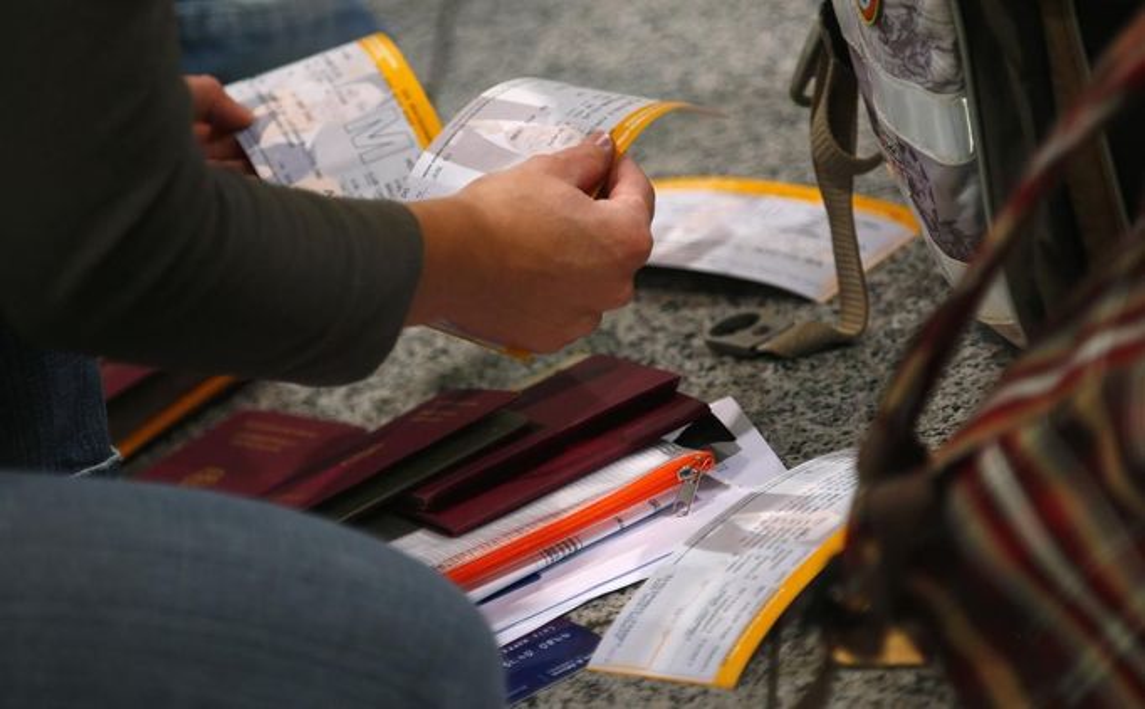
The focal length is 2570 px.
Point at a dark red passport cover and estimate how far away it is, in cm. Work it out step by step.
Position in the image: (566, 467)
Opposite edges: (422, 521), (704, 404)
Apparent span = √((704 - 422)² + (521 - 404)²) = 305 px
True span ≈ 12.2 cm
Depth = focal length · true span / apparent span = 2570 · 12.2 / 305 = 102.8 cm
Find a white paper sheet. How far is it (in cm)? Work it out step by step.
Position in the image: (637, 540)
Opposite edges: (496, 634), (768, 446)
Apparent span = √((768 - 496)² + (634 - 446)²) = 331 px
True span ≈ 12.9 cm
Depth = focal length · true span / apparent span = 2570 · 12.9 / 331 = 100.2 cm
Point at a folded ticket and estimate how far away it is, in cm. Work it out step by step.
Position in the image: (734, 578)
Opposite edges: (613, 672), (855, 471)
Apparent span = √((855 - 613)² + (672 - 471)²) = 315 px
True span ≈ 11.6 cm
Depth = focal length · true span / apparent span = 2570 · 11.6 / 315 = 94.6 cm
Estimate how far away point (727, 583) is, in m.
0.949
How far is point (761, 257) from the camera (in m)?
1.202
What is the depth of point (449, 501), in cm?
102.7
